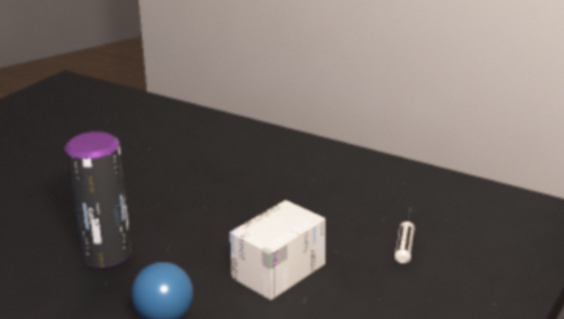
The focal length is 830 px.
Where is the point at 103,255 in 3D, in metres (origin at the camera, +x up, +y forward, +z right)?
(-0.098, 0.841, -0.181)

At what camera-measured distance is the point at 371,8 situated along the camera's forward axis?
123.9 centimetres

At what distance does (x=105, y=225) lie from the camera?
826 mm

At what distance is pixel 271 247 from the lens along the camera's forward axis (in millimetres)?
785

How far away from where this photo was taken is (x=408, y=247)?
85.7 cm

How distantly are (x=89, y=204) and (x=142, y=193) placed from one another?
0.18m

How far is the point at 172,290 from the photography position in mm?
744

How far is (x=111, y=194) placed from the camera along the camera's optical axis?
32.13 inches

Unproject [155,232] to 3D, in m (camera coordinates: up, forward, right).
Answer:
(-0.080, 0.913, -0.139)

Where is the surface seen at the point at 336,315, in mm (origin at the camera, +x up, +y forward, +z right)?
(-145, 785, 50)

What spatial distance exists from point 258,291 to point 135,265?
0.14 metres

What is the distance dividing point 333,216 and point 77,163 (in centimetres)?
29.9

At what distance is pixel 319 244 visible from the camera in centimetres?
83.8

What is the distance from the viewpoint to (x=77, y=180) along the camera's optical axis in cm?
80.4

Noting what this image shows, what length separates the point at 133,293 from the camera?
75.3 cm
